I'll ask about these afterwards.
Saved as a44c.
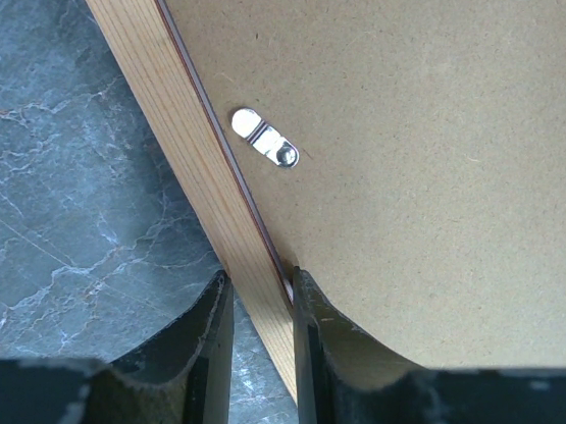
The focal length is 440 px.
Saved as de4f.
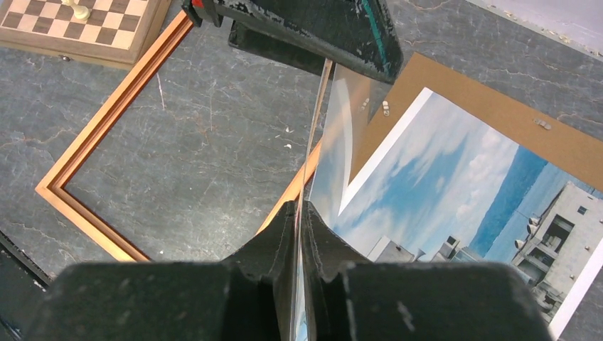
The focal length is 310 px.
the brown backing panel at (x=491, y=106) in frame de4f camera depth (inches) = 17.0
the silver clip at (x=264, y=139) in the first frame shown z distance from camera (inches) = 5.4
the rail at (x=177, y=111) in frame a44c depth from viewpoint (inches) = 4.7
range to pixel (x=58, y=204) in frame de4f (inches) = 17.3
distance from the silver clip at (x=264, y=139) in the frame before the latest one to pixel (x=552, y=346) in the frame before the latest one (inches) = 6.0
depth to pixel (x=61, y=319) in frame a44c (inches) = 6.0
